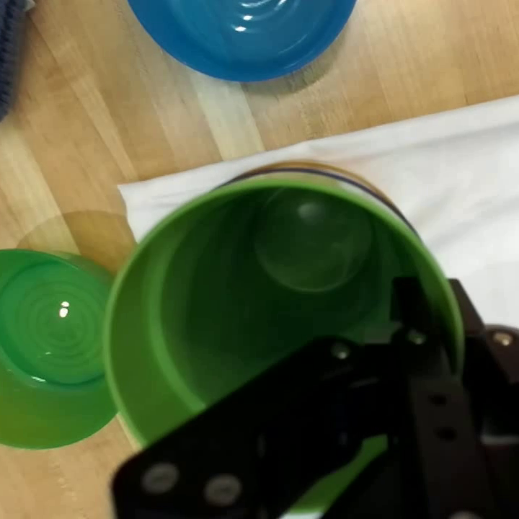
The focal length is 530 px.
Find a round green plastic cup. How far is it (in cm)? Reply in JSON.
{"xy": [10, 318], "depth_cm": 33.9}
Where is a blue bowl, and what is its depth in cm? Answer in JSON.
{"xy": [244, 40], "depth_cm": 30.8}
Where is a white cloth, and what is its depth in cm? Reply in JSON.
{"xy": [497, 171], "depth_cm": 32.9}
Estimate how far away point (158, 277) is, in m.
0.17
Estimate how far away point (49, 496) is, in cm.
37.1
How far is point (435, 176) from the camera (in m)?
0.33
